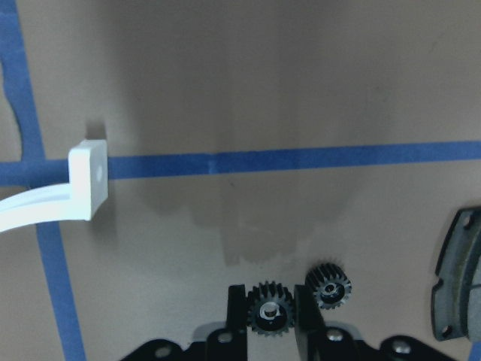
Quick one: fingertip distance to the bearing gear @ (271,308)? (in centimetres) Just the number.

0.3

